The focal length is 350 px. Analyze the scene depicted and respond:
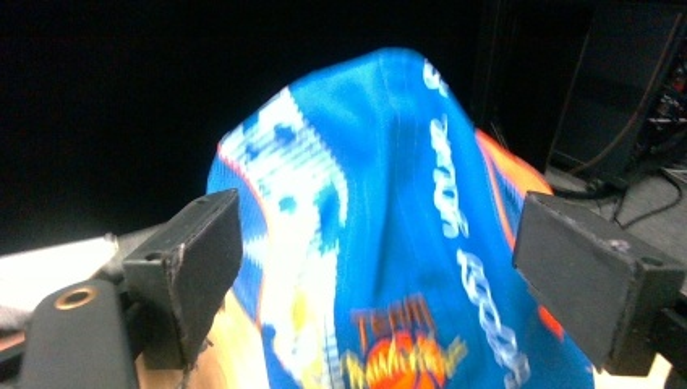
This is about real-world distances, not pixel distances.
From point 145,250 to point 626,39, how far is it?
1422mm

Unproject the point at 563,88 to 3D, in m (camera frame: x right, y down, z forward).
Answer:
(0.773, -0.371, 1.228)

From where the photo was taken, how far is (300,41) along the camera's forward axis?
1.050 metres

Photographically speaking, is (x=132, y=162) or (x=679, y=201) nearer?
(x=132, y=162)

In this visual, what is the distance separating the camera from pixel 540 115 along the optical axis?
1340 millimetres

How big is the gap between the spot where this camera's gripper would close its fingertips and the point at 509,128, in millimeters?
1553

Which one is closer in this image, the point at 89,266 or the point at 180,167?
the point at 89,266

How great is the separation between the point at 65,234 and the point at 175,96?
1.874 feet

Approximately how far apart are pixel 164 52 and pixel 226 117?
243 millimetres

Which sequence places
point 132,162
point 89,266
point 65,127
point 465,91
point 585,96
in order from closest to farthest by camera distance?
point 89,266 → point 65,127 → point 132,162 → point 585,96 → point 465,91

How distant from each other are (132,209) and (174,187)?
0.497ft

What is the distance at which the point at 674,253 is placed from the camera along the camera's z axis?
3.906ft

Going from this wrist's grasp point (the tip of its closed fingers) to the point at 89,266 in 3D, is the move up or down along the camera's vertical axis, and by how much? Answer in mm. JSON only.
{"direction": "down", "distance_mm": 45}

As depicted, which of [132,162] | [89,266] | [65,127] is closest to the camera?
[89,266]

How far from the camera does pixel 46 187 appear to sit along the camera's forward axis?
987 mm

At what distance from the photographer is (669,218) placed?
132.9cm

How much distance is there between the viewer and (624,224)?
4.329ft

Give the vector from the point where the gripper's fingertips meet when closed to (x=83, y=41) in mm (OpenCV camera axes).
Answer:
(-629, -372, 723)

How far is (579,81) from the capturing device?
1.229m

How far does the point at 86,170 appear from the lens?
101.1 centimetres

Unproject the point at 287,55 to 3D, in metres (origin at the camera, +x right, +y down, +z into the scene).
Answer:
(-0.167, -0.417, 1.061)

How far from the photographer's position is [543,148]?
1392 mm

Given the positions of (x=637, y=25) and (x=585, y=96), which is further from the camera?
(x=585, y=96)

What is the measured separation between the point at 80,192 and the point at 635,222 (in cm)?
191.4

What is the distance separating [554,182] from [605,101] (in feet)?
1.344

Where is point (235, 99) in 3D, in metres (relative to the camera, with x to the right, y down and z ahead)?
(-0.327, -0.288, 1.074)

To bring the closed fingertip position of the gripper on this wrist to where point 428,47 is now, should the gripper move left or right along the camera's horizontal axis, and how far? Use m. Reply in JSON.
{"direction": "right", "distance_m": 0.295}
